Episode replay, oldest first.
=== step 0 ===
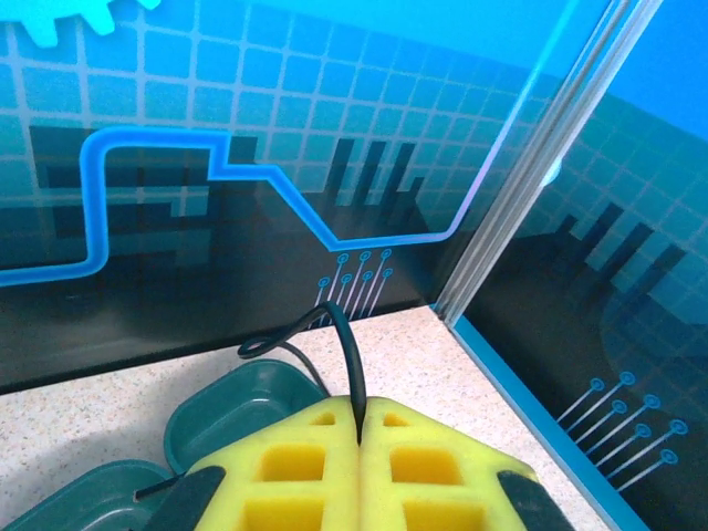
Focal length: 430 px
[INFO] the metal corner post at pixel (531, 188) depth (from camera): 62.6 cm
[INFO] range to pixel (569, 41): 50.9 cm
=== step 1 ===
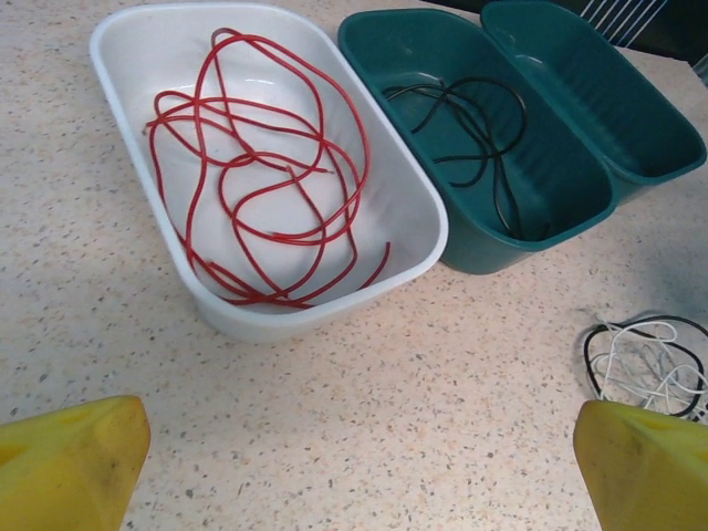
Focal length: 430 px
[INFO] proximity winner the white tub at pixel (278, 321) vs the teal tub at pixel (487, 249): The white tub
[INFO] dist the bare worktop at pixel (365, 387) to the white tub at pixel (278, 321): 9.2 cm
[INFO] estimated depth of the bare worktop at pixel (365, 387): 26.8 cm
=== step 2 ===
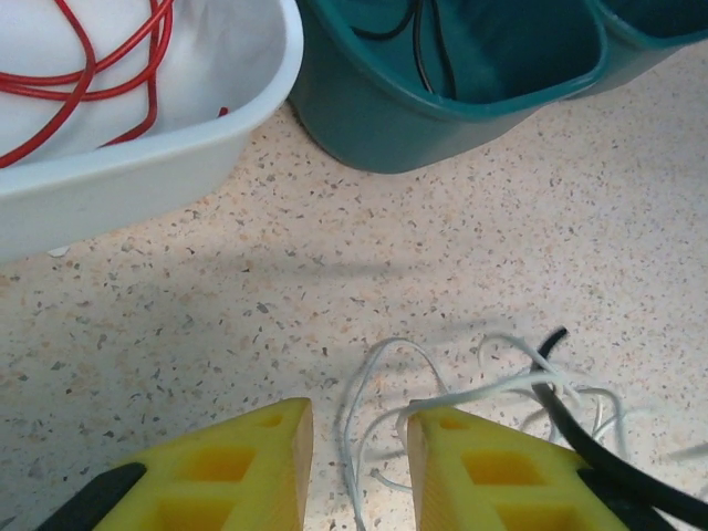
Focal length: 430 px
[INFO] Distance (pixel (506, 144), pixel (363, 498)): 20.7 cm
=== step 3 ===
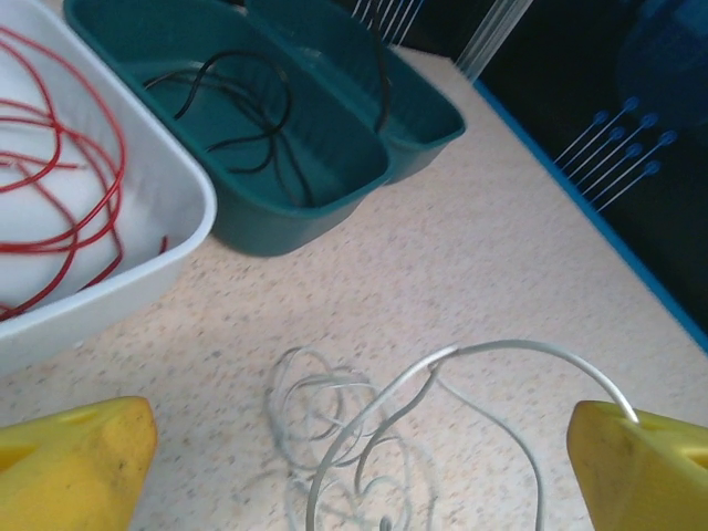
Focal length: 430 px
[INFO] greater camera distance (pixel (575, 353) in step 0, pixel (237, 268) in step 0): Pixel (575, 353) in step 0
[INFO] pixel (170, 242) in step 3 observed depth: 27.4 cm
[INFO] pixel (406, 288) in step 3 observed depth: 36.4 cm
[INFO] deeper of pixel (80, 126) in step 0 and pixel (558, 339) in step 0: Pixel (558, 339) in step 0
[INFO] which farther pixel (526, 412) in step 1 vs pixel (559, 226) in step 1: Pixel (559, 226) in step 1
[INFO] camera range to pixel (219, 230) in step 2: 16.9 cm
